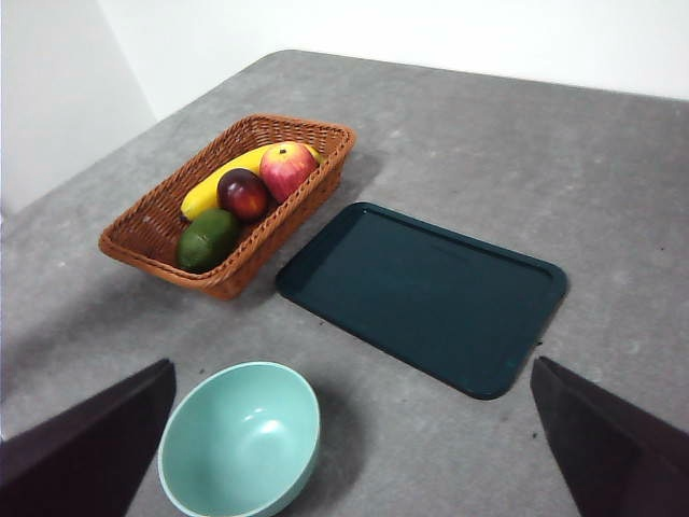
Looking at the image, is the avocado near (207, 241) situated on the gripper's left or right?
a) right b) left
b
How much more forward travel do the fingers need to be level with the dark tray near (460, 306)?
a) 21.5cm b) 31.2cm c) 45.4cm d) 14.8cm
b
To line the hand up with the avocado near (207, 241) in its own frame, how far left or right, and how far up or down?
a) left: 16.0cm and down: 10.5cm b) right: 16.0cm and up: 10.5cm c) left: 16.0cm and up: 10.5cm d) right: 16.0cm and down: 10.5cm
a
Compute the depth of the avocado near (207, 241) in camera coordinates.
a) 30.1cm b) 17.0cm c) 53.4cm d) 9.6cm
c
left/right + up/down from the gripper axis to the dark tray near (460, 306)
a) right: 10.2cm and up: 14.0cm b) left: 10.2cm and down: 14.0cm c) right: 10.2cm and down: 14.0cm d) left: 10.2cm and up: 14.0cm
c
